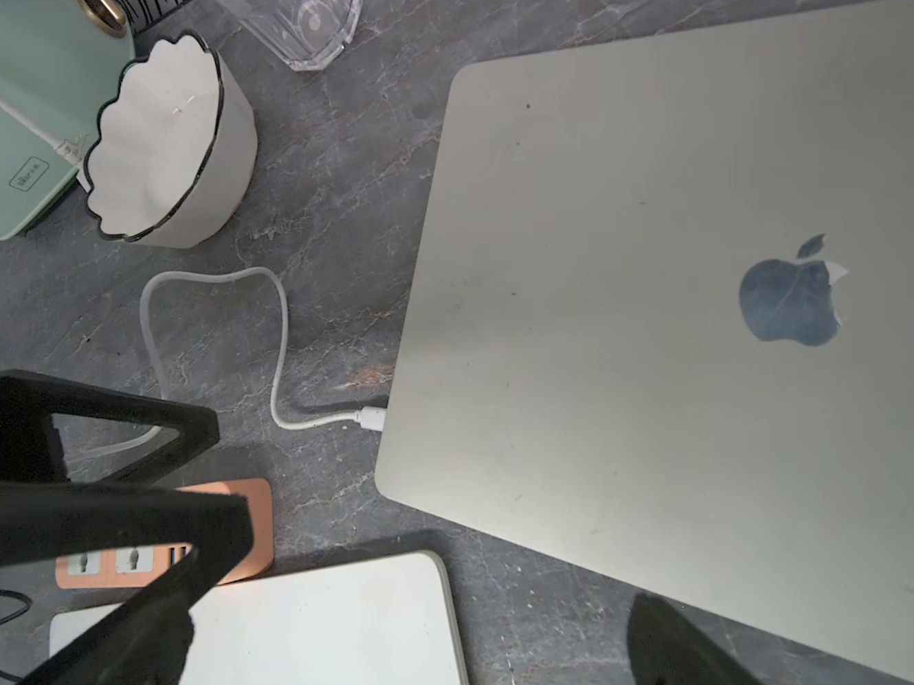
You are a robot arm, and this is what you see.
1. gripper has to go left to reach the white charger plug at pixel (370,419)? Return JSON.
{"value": true}
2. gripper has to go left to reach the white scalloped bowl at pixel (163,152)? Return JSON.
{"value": true}
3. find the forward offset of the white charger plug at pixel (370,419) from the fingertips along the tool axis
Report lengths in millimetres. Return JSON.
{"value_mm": 136}
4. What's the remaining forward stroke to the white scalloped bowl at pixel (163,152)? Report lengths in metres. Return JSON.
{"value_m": 0.326}
